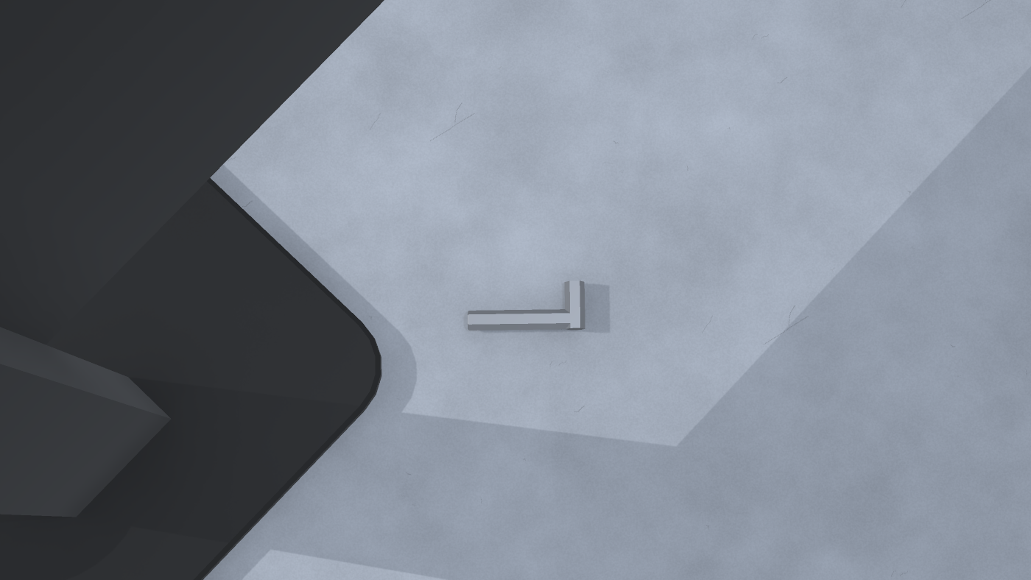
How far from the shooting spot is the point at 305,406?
0.75 metres

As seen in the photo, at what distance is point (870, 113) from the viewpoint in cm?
77.8

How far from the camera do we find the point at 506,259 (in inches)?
30.35

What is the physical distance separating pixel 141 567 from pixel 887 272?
33.1cm

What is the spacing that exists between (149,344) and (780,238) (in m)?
0.27

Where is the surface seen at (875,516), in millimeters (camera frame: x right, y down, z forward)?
(148, 93, 756)

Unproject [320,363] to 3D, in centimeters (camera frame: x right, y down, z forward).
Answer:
(-8.0, 3.0, 75.6)

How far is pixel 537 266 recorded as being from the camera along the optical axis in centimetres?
77.0

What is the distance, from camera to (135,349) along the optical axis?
0.76m

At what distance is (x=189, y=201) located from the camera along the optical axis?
0.77 meters

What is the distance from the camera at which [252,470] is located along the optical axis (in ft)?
2.46

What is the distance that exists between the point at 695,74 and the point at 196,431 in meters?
0.26

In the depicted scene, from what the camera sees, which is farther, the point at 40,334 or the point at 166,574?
the point at 166,574

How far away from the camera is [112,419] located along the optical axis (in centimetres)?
66.9

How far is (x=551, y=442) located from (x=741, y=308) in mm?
97

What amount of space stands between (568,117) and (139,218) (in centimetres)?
22.9

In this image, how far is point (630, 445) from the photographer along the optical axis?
760mm

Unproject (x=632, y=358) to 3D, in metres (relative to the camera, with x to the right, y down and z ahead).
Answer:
(0.049, 0.028, 0.765)

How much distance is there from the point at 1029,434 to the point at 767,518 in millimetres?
114

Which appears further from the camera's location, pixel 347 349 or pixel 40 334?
pixel 347 349
